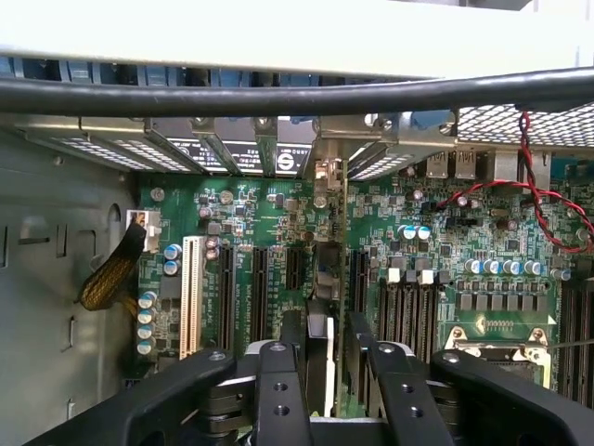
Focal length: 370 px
distance the gpu at (317, 335) and the spot at (39, 132)
A rough figure will do.
Roughly 122 mm.
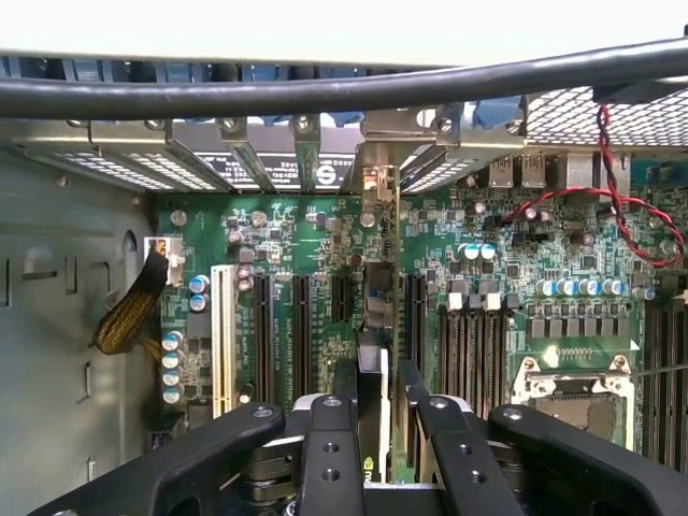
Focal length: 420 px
distance the spot at (529, 358) and the processor socket at (570, 392)
A rough figure will do.
Roughly 33 mm.
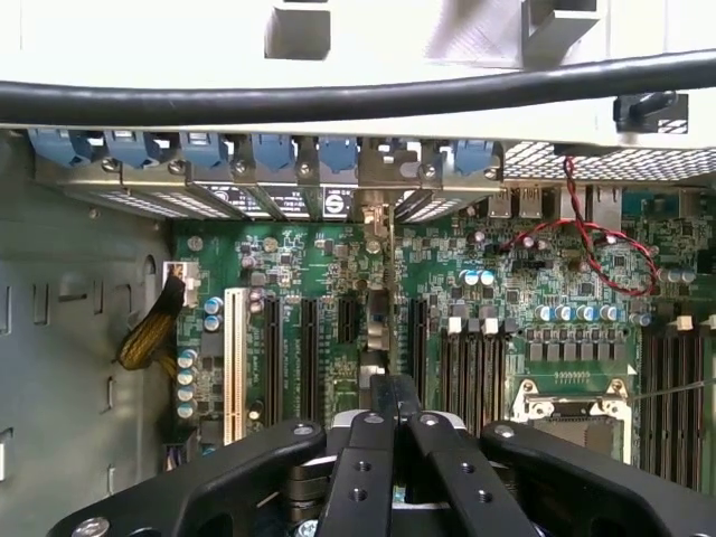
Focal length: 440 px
distance the spot at (359, 74) and the CPU socket at (565, 408)
A rough figure will do.
Roughly 238 mm.
